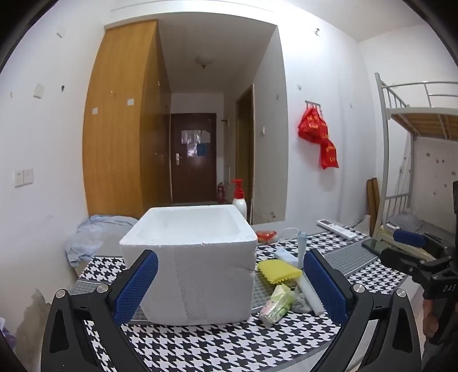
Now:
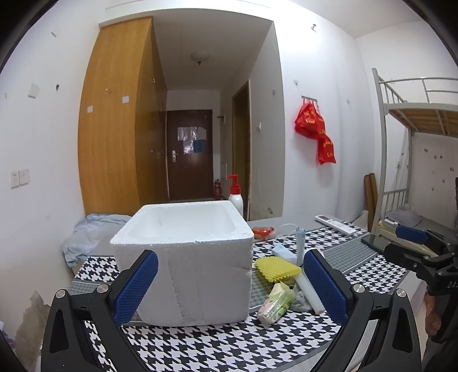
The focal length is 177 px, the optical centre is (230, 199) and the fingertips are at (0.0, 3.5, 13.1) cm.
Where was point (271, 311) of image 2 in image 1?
[272, 312]
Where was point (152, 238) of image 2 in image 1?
[159, 240]
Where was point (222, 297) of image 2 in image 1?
[226, 297]
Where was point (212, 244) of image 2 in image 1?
[217, 246]
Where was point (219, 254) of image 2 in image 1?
[224, 256]
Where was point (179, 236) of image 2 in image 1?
[187, 238]
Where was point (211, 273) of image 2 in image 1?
[215, 274]
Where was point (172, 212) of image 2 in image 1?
[178, 215]
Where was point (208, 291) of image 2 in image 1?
[213, 291]
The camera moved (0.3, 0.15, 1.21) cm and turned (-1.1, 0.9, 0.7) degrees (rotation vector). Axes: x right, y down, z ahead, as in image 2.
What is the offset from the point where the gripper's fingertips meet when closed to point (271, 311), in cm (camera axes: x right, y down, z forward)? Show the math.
In image 1: (272, 312)
Lens distortion: too large to triangulate
Estimated depth ≈ 22.7 cm
Right of the camera ≈ 6.2 cm
Down from the camera ≈ 17.4 cm
Offset = (right, down, depth) - fingertips = (6.2, 17.4, 22.7) - (0.0, 3.5, 13.1) = (6.2, 13.9, 9.6) cm
Between the fingers? no
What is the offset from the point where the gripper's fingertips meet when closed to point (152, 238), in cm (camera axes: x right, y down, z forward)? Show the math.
In image 1: (159, 240)
Lens distortion: small
Corrected for the turn = (159, 240) rotated by (1.1, -0.9, -0.7) degrees = (157, 238)
Parallax in x = 157 - 152 = 5 px, too small to triangulate
Estimated depth ≈ 18.9 cm
Right of the camera ≈ -9.2 cm
Down from the camera ≈ 4.6 cm
Offset = (right, down, depth) - fingertips = (-9.2, 4.6, 18.9) - (0.0, 3.5, 13.1) = (-9.2, 1.1, 5.8) cm
Between the fingers? no
